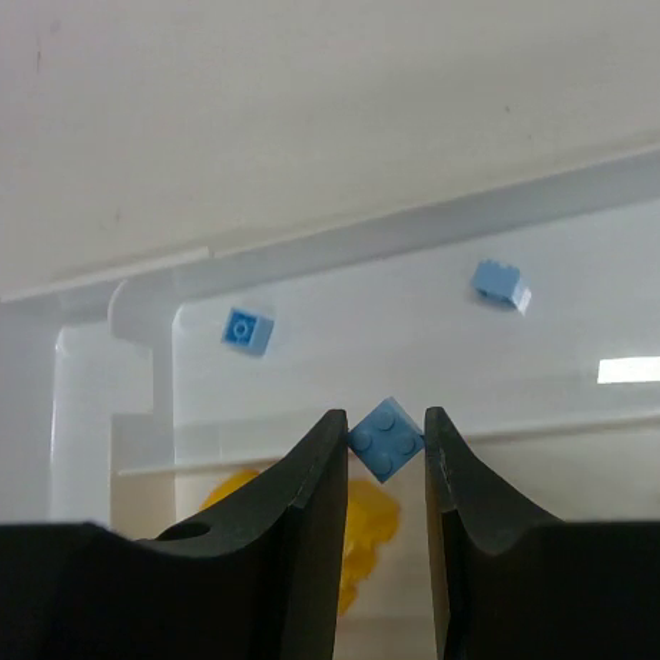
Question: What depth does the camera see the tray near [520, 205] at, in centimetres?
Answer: 20.1 centimetres

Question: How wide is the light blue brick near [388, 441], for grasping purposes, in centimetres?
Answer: 1.7 centimetres

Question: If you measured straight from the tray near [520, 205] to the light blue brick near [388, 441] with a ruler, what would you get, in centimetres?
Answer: 10.1 centimetres

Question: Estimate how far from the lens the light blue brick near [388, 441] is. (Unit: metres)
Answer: 0.151 metres

